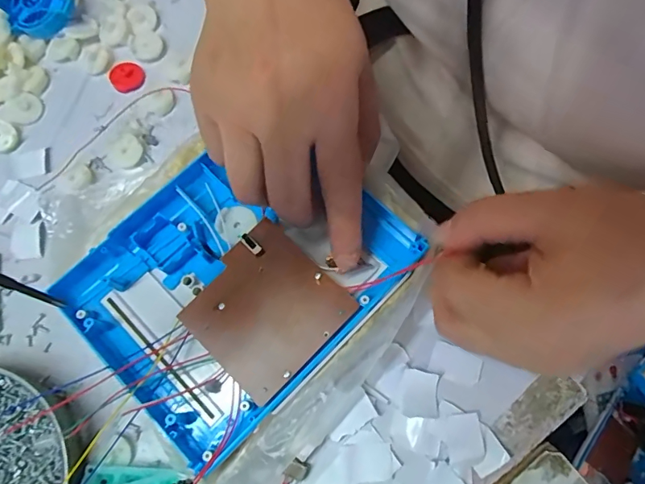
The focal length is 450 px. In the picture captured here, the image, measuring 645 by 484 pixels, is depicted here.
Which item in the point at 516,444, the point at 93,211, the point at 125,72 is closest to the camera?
the point at 516,444

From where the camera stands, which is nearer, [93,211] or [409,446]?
[409,446]

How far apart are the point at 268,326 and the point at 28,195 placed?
20.0 cm

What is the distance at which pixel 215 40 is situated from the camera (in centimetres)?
21.4

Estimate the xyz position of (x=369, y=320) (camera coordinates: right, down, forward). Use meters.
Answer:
(0.025, 0.042, 0.233)

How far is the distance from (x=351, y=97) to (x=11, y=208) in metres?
0.25

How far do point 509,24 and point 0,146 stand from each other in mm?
337

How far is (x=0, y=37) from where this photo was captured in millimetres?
358

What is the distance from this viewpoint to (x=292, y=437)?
0.753ft

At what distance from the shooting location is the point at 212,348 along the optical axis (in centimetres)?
23.7

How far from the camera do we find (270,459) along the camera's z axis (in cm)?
22.7

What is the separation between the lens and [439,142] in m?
0.32

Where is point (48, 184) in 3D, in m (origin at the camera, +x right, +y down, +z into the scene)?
(-0.184, -0.038, 0.323)

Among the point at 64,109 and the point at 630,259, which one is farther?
the point at 64,109

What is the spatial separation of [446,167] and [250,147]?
160 mm

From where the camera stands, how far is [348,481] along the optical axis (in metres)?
0.25

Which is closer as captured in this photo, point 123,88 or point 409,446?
point 409,446

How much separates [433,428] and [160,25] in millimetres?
343

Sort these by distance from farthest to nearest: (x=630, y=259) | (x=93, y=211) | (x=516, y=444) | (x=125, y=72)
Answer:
1. (x=125, y=72)
2. (x=93, y=211)
3. (x=516, y=444)
4. (x=630, y=259)

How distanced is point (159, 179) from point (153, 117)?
0.284 feet

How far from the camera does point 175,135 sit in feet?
1.08

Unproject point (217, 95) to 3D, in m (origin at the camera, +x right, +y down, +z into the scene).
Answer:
(-0.047, -0.067, 0.215)

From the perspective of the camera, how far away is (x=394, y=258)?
251mm
